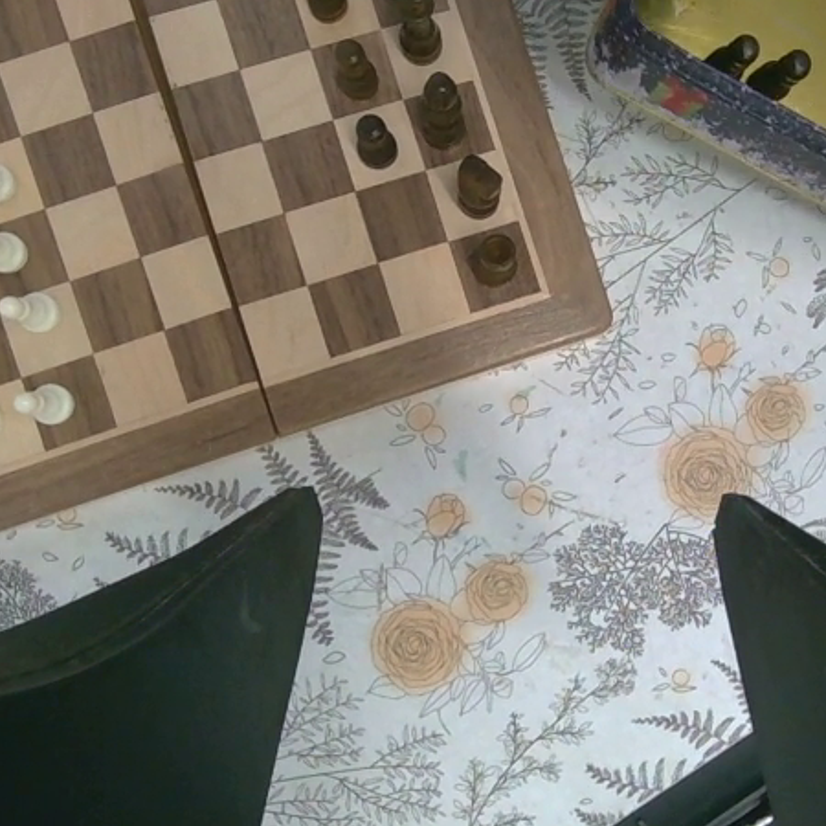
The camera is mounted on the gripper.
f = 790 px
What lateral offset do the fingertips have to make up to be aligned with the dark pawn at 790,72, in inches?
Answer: right by 4.2 in
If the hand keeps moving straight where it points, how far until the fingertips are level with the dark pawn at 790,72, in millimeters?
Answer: 230 mm
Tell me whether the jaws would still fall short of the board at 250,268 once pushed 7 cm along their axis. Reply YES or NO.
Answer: YES
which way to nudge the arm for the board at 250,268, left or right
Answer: left
